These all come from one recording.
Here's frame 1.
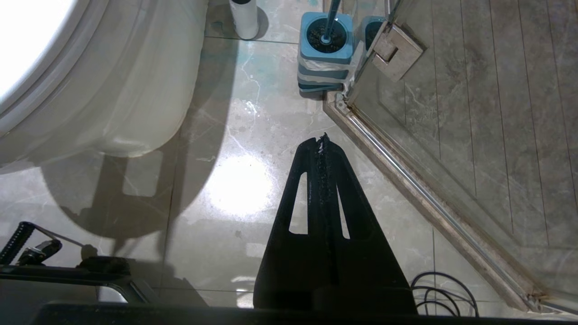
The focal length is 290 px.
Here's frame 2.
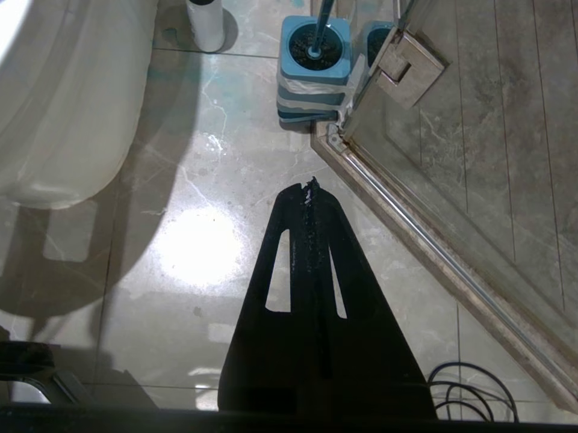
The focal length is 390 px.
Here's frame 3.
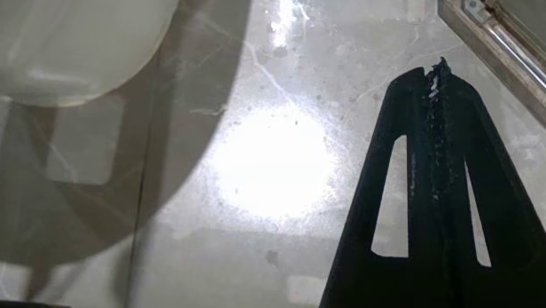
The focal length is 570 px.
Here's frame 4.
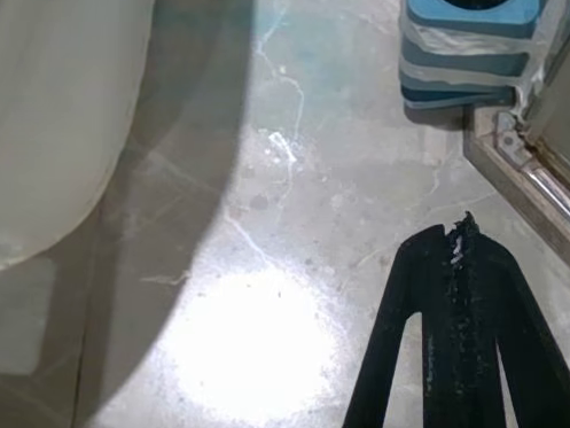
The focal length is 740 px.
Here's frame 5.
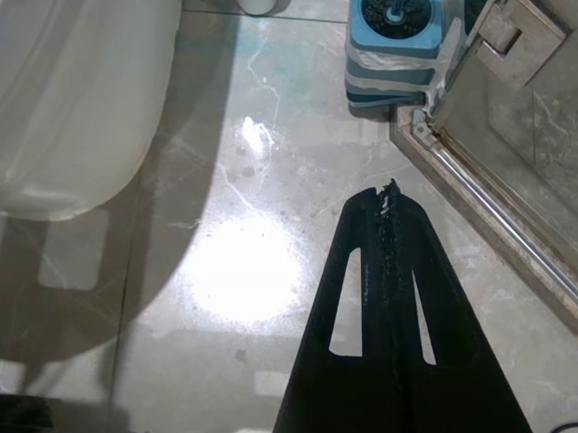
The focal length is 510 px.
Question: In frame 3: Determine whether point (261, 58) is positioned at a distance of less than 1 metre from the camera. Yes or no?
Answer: Yes.

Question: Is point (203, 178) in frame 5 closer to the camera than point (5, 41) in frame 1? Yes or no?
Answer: No.

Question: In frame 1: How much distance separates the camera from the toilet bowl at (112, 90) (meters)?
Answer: Approx. 0.370 metres.

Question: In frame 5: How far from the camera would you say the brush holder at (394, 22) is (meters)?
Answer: Approx. 0.503 metres.

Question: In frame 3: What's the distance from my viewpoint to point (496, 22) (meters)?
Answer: Approx. 0.604 metres.

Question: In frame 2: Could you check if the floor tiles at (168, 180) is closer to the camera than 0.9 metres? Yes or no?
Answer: Yes.

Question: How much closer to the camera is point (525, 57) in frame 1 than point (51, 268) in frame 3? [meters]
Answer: 0.368 metres.

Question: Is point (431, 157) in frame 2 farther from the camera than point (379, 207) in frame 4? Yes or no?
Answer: No.

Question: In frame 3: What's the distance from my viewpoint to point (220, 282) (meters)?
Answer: Approx. 0.653 metres.

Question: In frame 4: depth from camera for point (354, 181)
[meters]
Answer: Approx. 0.692 metres.

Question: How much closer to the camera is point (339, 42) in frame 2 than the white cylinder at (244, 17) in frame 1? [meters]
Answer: 0.157 metres.

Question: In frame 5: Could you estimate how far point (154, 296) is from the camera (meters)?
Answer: Approx. 0.654 metres.

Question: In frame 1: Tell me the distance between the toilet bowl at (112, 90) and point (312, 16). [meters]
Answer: Approx. 0.347 metres.

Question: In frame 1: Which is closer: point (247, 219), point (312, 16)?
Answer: Point (312, 16).

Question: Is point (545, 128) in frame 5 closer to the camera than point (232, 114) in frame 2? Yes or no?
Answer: Yes.

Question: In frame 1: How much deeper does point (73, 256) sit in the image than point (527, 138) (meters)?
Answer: Approx. 0.229 metres.

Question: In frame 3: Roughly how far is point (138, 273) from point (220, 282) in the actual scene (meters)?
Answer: Approx. 0.090 metres.

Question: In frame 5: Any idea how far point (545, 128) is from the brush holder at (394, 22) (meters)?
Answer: Approx. 0.180 metres.

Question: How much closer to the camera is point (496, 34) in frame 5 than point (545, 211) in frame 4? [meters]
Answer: 0.181 metres.

